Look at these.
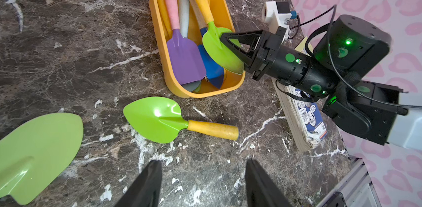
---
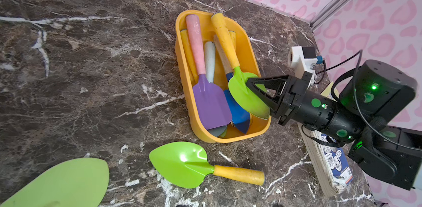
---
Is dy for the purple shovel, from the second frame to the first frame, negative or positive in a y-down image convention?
Negative.
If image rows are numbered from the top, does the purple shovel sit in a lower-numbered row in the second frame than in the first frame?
No.
